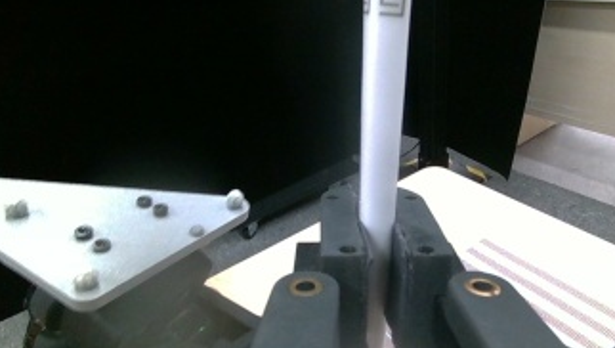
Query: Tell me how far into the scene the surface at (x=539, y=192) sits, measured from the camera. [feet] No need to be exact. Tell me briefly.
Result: Roughly 5ft from the viewpoint.
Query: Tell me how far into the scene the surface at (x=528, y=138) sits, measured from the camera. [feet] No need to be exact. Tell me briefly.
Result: Roughly 6ft from the viewpoint.
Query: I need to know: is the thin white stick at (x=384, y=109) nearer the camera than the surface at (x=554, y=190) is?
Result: Yes.
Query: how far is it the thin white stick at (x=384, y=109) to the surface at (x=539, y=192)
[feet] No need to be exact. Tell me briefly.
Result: Just about 6ft.
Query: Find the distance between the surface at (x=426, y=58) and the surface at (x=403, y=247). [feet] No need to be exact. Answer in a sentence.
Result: The distance is about 5ft.
